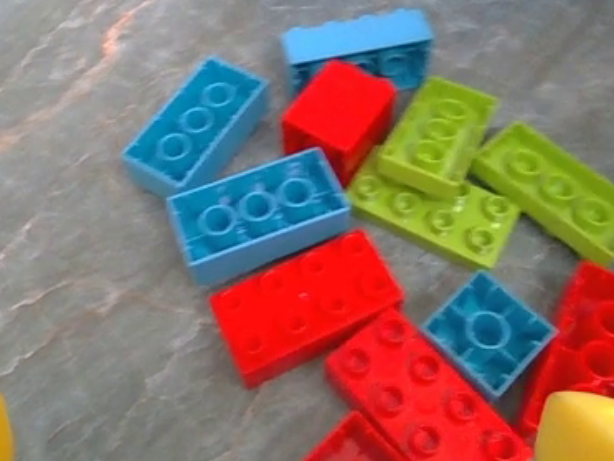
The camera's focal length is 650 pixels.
[request] To reach the small red studded plastic brick @ (388, 370), which vertical direction in the picture must the small blue studded brick @ (200, 129) travel?
[reply] down
[request] To end up at the small blue studded brick @ (200, 129), should the small red studded plastic brick @ (388, 370) be nudged left or right?
[reply] left
